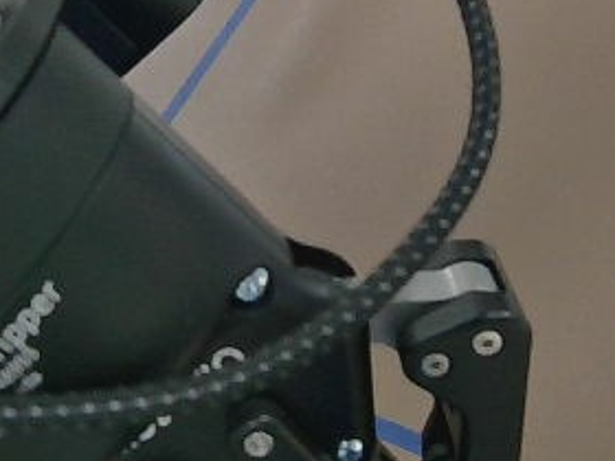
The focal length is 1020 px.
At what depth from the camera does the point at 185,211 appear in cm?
17.5

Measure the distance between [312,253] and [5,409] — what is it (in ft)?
0.215

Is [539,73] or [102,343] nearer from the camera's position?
[102,343]

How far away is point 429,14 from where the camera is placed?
658 mm

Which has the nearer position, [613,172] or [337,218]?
[613,172]

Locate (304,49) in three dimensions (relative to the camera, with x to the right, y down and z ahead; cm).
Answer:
(-0.2, -12.1, 67.5)

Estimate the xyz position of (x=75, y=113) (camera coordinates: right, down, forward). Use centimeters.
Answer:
(-3.8, -1.9, 16.3)

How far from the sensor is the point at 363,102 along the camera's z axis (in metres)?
0.634

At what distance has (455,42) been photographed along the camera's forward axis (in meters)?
0.639

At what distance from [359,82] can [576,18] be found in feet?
0.449

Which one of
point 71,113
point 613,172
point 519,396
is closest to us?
point 71,113

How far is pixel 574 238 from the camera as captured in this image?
21.22 inches

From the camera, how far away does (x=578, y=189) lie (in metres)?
0.554

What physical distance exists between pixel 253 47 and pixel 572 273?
279mm

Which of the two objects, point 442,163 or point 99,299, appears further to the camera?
point 442,163

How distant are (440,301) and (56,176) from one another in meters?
0.073

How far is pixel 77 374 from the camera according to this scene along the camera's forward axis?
0.557ft

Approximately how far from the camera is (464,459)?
19.7 cm

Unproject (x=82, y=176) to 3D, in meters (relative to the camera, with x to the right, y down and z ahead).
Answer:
(-0.036, -0.009, 0.162)

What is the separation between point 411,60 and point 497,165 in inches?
4.06

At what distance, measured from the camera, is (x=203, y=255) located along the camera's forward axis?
17.7 cm

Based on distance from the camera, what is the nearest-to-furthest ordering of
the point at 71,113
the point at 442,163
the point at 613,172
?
the point at 71,113 → the point at 613,172 → the point at 442,163

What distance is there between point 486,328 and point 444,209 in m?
0.024
